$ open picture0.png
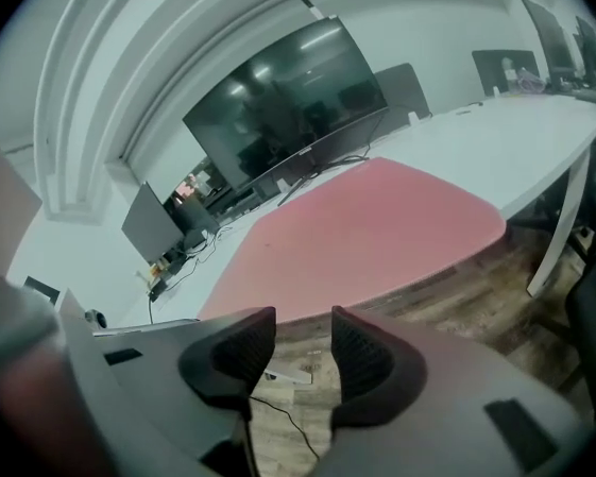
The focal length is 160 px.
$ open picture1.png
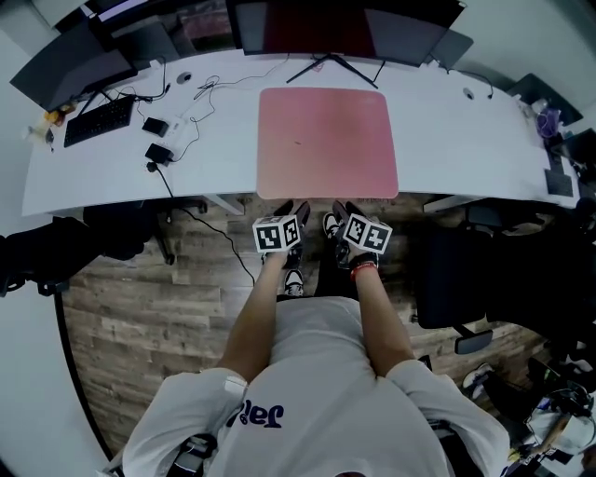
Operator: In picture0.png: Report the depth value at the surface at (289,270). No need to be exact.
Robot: ~23 centimetres
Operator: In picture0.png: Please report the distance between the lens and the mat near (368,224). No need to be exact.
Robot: ~21 centimetres
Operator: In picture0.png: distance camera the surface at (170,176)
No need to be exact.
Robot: ~102 centimetres
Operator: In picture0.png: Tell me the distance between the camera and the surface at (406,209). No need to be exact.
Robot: ~18 centimetres
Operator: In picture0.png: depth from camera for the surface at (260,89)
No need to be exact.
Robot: ~38 centimetres
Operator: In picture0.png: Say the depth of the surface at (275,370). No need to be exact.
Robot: ~56 centimetres
